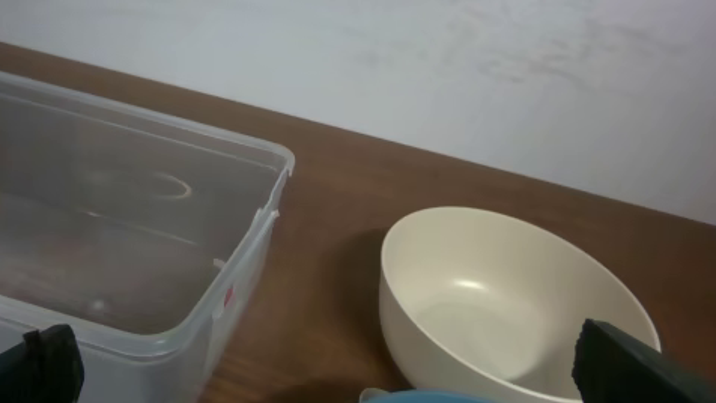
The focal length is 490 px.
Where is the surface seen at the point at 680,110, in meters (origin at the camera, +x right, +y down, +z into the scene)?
(0.356, -0.102, 0.563)

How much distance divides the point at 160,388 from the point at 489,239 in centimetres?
26.6

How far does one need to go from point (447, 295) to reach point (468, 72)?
29.6cm

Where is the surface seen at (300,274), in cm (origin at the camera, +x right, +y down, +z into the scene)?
(-4.6, 5.6, 38.2)

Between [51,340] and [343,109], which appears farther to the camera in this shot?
[343,109]

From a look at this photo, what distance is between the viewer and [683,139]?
578 mm

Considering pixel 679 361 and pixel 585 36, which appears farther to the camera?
pixel 585 36

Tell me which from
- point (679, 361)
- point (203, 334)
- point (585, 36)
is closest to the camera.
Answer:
point (203, 334)

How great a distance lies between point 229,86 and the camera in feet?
2.07

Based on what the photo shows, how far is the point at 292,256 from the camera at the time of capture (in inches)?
15.71

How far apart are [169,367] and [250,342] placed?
130 mm

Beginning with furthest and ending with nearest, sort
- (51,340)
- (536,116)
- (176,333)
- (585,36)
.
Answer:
(536,116)
(585,36)
(176,333)
(51,340)

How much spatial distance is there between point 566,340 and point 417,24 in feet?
1.20

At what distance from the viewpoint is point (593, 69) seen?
0.55 m

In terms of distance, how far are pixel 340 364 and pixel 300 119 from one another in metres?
0.38

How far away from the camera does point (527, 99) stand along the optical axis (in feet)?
1.91

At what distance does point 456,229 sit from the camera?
0.38 m

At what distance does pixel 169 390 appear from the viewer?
208mm

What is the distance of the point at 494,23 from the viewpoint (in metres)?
0.55

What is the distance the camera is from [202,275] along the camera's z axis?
0.35 meters

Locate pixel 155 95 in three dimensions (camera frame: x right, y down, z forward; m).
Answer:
(-0.261, -0.137, 0.603)

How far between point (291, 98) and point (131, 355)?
0.49 meters

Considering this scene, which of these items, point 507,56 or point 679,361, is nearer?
point 679,361
